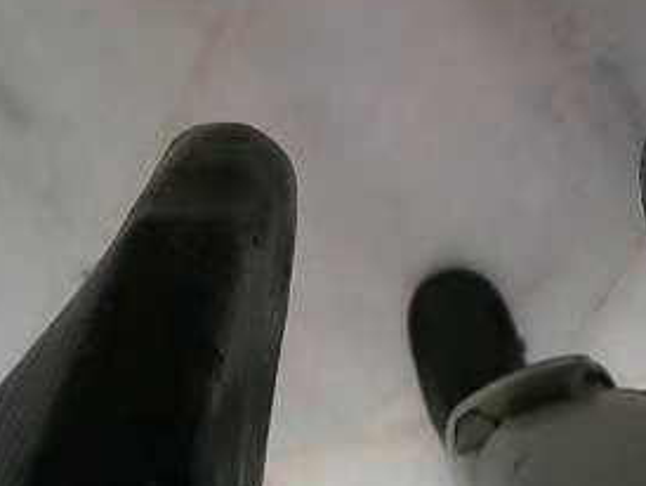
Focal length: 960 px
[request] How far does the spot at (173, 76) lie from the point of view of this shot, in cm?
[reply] 64.7 centimetres from the camera.
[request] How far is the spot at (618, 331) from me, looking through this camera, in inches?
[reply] I'd say 25.0 inches.
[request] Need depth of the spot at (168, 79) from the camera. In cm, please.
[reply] 64.8 centimetres, roughly.
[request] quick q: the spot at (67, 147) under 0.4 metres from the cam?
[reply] No.
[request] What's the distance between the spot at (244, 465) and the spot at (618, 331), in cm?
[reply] Somewhere around 59.8 centimetres.
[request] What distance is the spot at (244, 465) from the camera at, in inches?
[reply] Around 2.9 inches.
